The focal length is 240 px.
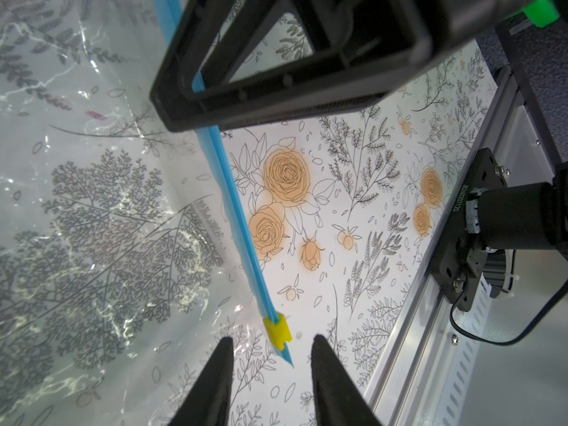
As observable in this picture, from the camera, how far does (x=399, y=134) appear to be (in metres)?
0.245

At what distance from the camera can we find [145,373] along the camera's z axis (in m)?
0.114

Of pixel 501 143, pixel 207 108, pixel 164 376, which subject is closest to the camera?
pixel 207 108

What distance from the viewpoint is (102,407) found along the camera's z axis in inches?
4.11

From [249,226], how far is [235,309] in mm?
47

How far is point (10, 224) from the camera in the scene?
0.308ft

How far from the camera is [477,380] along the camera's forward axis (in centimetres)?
27.1

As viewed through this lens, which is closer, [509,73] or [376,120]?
[376,120]

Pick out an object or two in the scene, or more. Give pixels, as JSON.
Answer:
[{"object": "yellow slider", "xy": [277, 329]}, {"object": "blue zip strip", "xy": [238, 221]}]

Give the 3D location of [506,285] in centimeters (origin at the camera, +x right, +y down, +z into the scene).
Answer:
(25.6, 7.9, 29.4)

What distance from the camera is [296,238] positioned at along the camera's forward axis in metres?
0.169

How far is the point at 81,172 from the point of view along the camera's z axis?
108mm

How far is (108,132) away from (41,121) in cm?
2.6

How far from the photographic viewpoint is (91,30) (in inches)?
4.55

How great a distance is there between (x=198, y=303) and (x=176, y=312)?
0.039 feet

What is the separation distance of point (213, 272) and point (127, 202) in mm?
57

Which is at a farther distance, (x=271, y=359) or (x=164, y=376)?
(x=271, y=359)

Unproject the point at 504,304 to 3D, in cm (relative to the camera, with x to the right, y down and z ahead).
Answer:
(27.9, 10.9, 32.3)
